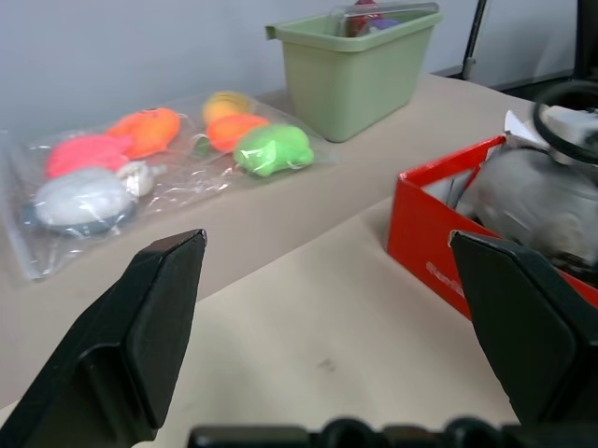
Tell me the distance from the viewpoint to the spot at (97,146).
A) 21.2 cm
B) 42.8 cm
B
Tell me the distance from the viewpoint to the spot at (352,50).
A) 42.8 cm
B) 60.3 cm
A
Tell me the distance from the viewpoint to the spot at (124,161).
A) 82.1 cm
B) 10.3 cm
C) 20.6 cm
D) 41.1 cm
D
